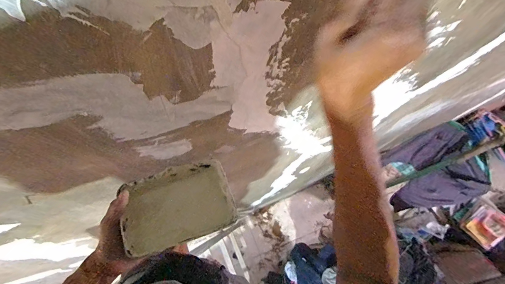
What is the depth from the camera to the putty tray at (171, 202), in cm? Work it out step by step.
Edge pixels: (120, 226), (229, 186)
Actual size parallel to the image plane ≈ 19.0 cm
Apparent size = √((229 - 120)² + (226 - 186)²) = 116 px
Focal length ≈ 260 px
Distance = focal length × actual size / apparent size = 260 × 19.0 / 116 = 42.6 cm
